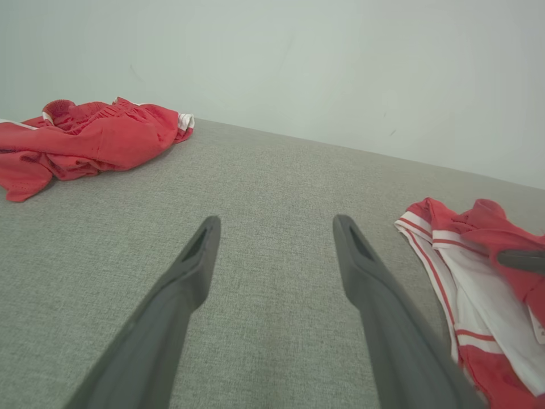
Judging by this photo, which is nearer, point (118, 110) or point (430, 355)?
point (430, 355)

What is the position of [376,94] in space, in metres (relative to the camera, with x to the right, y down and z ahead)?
(0.221, -0.236, 0.591)

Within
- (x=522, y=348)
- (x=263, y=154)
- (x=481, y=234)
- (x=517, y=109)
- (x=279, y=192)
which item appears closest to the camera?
(x=522, y=348)

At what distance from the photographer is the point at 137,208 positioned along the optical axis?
0.247 metres

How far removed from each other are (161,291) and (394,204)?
0.299 meters

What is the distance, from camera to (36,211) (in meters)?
0.230

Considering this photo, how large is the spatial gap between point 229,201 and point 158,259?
0.296ft

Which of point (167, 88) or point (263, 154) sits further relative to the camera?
point (167, 88)

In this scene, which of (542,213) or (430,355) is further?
(542,213)

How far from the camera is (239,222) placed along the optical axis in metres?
0.250

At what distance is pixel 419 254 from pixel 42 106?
832mm

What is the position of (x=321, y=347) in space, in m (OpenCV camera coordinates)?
(0.032, 0.095, 0.177)

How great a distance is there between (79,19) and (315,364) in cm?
73.8

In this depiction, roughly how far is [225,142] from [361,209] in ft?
0.678

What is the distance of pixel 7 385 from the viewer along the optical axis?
13.8cm

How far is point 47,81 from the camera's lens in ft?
2.003

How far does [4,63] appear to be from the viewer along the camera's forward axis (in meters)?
0.594

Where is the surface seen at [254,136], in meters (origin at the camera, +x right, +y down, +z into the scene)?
(-0.029, -0.105, 0.430)

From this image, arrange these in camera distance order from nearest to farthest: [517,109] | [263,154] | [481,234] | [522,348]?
[522,348] → [481,234] → [263,154] → [517,109]

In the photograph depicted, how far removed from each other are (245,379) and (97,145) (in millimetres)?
238

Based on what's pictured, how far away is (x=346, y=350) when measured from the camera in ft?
0.583

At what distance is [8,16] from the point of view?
547mm

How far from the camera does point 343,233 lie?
0.315ft
